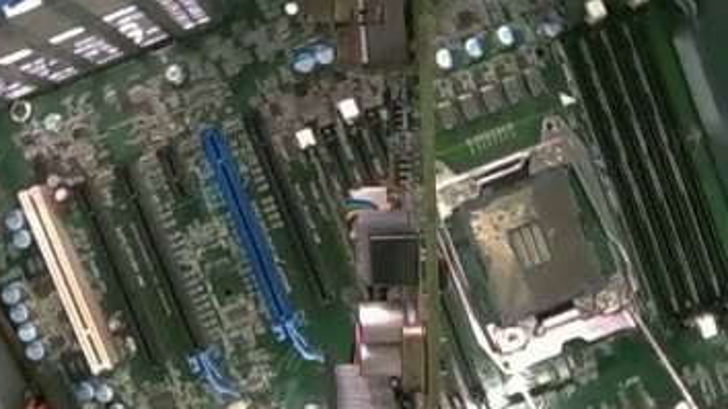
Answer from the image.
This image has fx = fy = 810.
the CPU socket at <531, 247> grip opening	7.7 cm
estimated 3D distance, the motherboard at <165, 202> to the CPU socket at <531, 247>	16.6 cm
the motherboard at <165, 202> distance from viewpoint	36.3 cm
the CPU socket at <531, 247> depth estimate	36.5 cm
